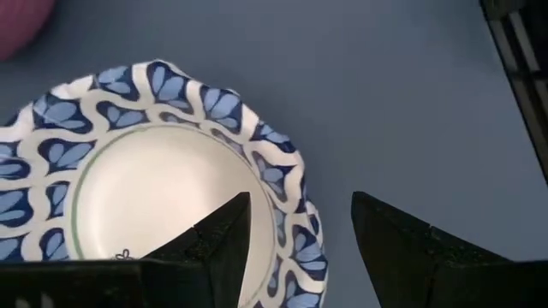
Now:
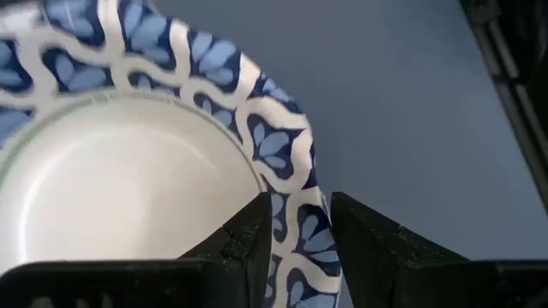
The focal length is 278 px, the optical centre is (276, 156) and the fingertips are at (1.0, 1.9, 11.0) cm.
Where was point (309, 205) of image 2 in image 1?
[299, 226]
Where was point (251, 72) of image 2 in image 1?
[251, 119]
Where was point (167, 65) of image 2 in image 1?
[187, 110]
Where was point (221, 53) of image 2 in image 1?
[227, 104]
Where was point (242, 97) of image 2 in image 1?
[246, 138]
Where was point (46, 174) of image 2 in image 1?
[109, 186]
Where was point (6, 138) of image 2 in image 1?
[78, 161]
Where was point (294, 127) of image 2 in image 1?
[287, 165]
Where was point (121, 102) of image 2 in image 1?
[156, 129]
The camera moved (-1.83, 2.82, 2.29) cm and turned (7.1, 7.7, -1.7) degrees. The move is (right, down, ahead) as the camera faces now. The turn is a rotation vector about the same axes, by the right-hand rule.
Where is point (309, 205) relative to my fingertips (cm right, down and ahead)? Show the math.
In image 1: (299, 226)
Lens distortion: small
With the camera's turn undone = (299, 226) rotated by (-7.1, -7.7, 1.7) degrees = (259, 264)
Disparity in y = 264 - 205 = 59 px
Pixels from centre = 264 - 156 = 108 px
Depth = (focal length * move down - pixels from centre * move ahead) / disparity = (278 * 2.82 - 108 * 2.29) / 59 = (783.96 - 247.32) / 59 = 536.64 / 59 = 9.1 cm
Right of the camera = (x - centre x) * depth / focal length = (309 - 276) * 9.1 / 278 = 1.1 cm
Down from the camera = (y - centre y) * depth / focal length = (205 - 156) * 9.1 / 278 = 1.6 cm
Offset = (right, down, depth) - fingertips = (1.1, 1.6, 9.1) - (1.0, 1.9, 11.0) = (0.1, -0.3, -1.9) cm
Between the fingers? yes
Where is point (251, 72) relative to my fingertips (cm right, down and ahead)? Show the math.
In image 1: (251, 119)
Lens distortion: small
With the camera's turn undone = (251, 119) rotated by (-7.1, -7.7, 1.7) degrees = (214, 152)
Disparity in y = 152 - 72 = 80 px
Pixels from centre = 152 - 156 = -4 px
Depth = (focal length * move down - pixels from centre * move ahead) / disparity = (278 * 2.82 - (-4) * 2.29) / 80 = (783.96 - (-9.16)) / 80 = 793.12 / 80 = 9.9 cm
Right of the camera = (x - centre x) * depth / focal length = (251 - 276) * 9.9 / 278 = -0.9 cm
Down from the camera = (y - centre y) * depth / focal length = (72 - 156) * 9.9 / 278 = -3.0 cm
Offset = (right, down, depth) - fingertips = (-0.9, -3.0, 9.9) - (1.0, 1.9, 11.0) = (-1.9, -4.9, -1.1) cm
Between the fingers? no
